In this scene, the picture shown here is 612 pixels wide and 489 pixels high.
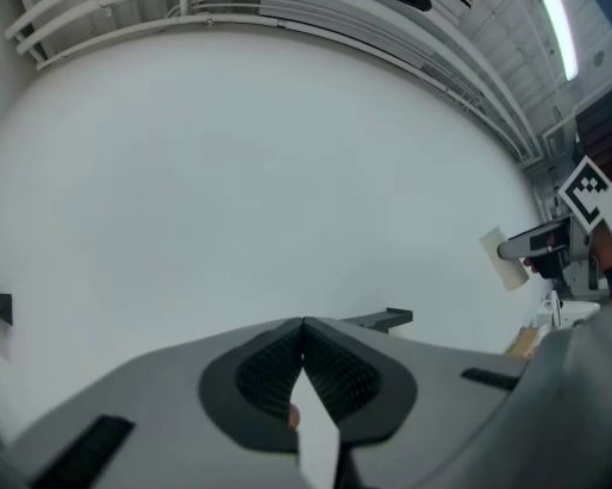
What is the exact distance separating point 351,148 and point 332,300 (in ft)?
1.453

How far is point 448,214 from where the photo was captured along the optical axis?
1.874ft

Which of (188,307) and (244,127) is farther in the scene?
(244,127)

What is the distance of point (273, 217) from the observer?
0.387 metres

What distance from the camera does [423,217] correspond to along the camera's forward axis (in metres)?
0.520

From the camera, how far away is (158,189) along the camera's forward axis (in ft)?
1.067

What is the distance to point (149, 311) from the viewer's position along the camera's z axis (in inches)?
11.10

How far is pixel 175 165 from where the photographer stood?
1.130 feet

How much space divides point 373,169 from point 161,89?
756 mm

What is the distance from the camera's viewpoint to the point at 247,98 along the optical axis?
437 millimetres

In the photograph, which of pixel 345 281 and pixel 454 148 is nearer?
pixel 345 281

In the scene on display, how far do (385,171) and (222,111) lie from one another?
53.2cm

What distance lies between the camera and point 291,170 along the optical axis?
422 millimetres

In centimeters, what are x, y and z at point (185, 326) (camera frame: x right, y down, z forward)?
(-23.5, 16.6, 29.9)

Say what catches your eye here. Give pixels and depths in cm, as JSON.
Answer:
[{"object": "holder", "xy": [380, 317], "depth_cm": 35.3}]

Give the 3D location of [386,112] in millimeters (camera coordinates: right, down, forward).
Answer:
(351, -562, 613)

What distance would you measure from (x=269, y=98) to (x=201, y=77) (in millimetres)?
271

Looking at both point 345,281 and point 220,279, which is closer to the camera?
point 220,279
